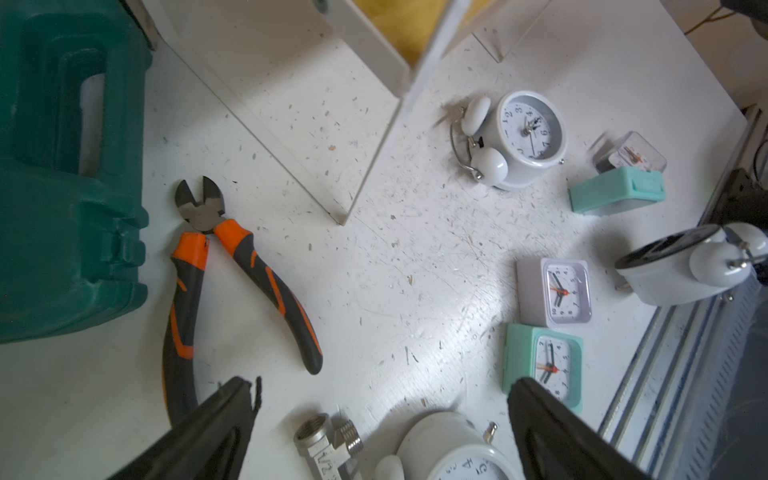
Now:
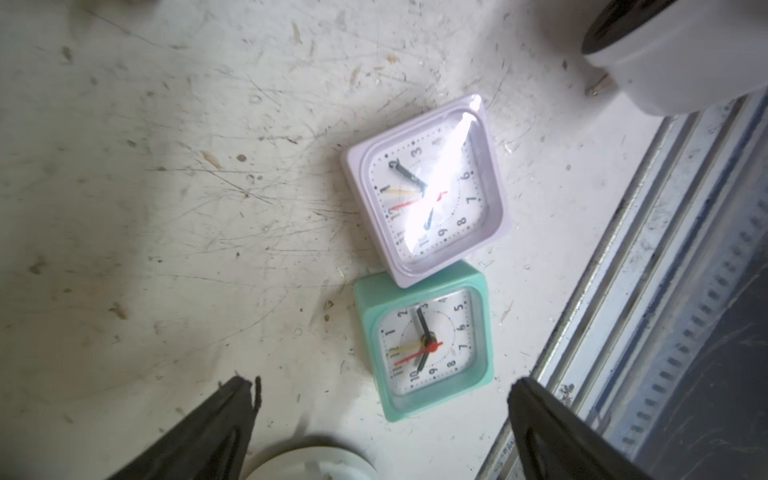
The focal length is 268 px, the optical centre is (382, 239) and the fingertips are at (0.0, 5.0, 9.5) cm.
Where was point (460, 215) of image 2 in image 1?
[570, 308]
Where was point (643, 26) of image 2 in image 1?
[645, 264]
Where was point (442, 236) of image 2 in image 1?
[561, 314]
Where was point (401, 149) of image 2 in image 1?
[553, 268]
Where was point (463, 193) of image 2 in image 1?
[572, 299]
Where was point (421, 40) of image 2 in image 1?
[553, 235]
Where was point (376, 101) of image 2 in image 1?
[533, 248]
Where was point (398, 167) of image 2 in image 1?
[553, 274]
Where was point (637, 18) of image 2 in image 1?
[642, 261]
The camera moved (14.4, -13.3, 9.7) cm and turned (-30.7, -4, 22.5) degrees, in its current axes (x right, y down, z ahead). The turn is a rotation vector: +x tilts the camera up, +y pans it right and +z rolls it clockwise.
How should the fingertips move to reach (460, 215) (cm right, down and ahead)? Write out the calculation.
Same point in image 1: (570, 308)
Lens distortion: small, but non-square pixels can throw off triangulation
Depth by eye ≈ 12.4 cm
Right of the camera = (x - centre x) · depth / focal length = (460 - 382) · 12.4 / 268 = 3.6 cm
Down from the camera = (y - centre y) · depth / focal length = (215 - 239) · 12.4 / 268 = -1.1 cm
From the fingertips = (right, down, depth) - fingertips = (3.6, -1.1, 12.4) - (0.0, 5.0, 9.5) = (3.6, -6.1, 2.9) cm
If I closed now, would that point be between the fingertips? no
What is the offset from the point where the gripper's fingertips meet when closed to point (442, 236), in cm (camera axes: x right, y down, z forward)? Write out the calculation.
Same point in image 1: (561, 314)
Lens distortion: small, but non-square pixels can throw off triangulation
Depth by eye ≈ 12.4 cm
Right of the camera = (x - centre x) · depth / focal length = (442 - 382) · 12.4 / 268 = 2.8 cm
Down from the camera = (y - centre y) · depth / focal length = (236 - 239) · 12.4 / 268 = -0.1 cm
From the fingertips = (right, down, depth) - fingertips = (2.8, -0.1, 12.4) - (0.0, 5.0, 9.5) = (2.8, -5.1, 2.9) cm
If I closed now, would that point be between the fingertips? no
